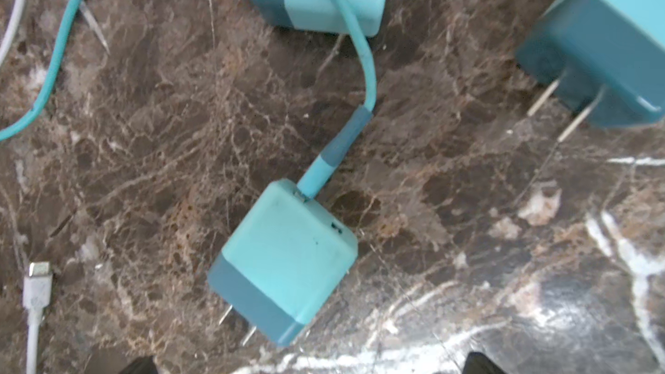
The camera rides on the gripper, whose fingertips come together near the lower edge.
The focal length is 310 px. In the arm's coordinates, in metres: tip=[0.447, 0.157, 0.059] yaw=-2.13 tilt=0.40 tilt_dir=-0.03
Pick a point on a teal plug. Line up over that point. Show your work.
Teal plug: pixel (288, 255)
Going straight down, the gripper lands at: (328, 302)
Offset right in the image ~ -0.010 m
Offset up in the image ~ 0.028 m
Image right, in the arm's axes = (cos(yaw), sin(yaw)) = (cos(-2.13), sin(-2.13)) = (-0.531, -0.848)
Image up, in the arm's axes = (-sin(yaw), cos(yaw)) = (0.848, -0.531)
Move = offset right * image right + offset up * image up = -0.010 * (-0.531, -0.848) + 0.028 * (0.848, -0.531) = (0.029, -0.006) m
New position = tip + move = (0.447, 0.157) + (0.029, -0.006) = (0.476, 0.151) m
Length of the move = sqrt(0.029**2 + (-0.006)**2) = 0.030 m
Lined up before moving (within 0.02 m)? 0.030 >= 0.02, so no
